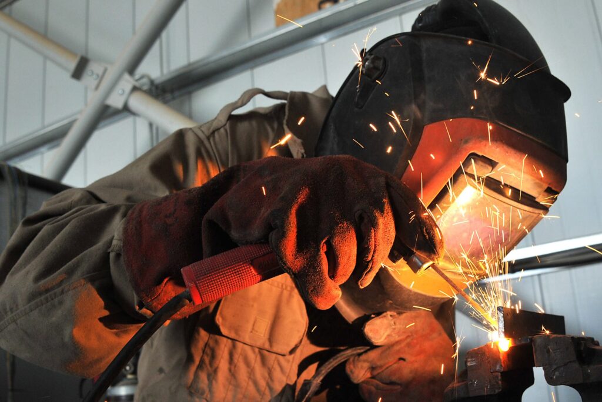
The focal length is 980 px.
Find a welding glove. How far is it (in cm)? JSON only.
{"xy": [284, 218], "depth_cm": 75.8}
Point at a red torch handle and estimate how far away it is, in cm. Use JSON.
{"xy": [230, 272], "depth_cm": 78.3}
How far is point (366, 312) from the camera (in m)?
1.046
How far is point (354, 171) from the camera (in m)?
0.790
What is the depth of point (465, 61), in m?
0.944
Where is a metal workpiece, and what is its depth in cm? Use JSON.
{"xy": [527, 324], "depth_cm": 92.0}
